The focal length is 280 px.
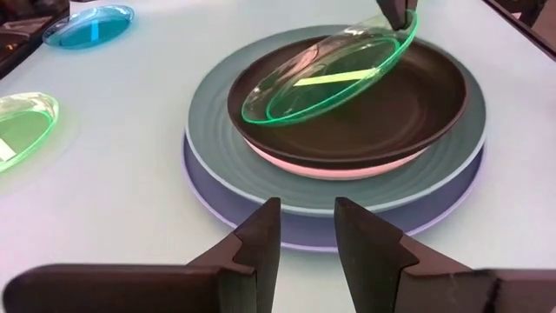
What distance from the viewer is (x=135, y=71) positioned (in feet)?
1.27

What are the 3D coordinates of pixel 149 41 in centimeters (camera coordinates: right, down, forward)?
(-20.7, -18.7, 44.2)

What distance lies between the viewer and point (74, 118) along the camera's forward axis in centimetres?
33.3

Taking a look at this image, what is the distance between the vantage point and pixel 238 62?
298 millimetres

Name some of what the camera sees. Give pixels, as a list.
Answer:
- small translucent lime-green plate (330, 78)

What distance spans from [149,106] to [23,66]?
29.5cm

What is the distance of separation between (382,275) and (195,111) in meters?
0.23

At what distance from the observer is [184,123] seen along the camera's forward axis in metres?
0.30

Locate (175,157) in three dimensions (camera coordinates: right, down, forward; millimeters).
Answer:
(-100, -2, 269)

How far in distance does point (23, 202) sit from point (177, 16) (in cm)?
37.9

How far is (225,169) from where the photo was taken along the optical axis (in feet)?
0.69

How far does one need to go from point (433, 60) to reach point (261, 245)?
0.822ft

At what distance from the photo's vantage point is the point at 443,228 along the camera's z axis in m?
0.19

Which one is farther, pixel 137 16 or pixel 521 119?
pixel 137 16

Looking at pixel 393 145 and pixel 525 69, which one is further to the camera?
pixel 525 69

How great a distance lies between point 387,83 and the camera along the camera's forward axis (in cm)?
26.1

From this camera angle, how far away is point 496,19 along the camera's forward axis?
0.36 meters

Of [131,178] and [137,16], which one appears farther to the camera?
[137,16]
